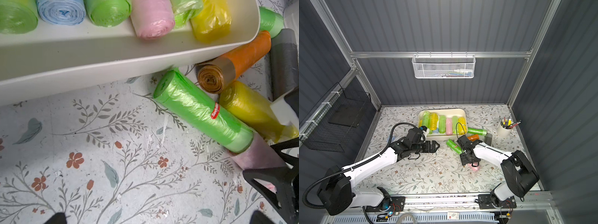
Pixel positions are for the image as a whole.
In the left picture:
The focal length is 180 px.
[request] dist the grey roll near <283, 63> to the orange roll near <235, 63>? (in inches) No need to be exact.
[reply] 6 inches
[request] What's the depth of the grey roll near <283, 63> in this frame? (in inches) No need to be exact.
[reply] 13 inches
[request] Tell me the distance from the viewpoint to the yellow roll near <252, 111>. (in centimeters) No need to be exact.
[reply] 26 centimeters
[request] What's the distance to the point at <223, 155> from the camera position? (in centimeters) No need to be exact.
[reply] 28 centimeters
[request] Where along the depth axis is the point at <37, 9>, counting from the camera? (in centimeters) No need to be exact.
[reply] 18 centimeters
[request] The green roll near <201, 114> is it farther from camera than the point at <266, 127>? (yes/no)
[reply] no
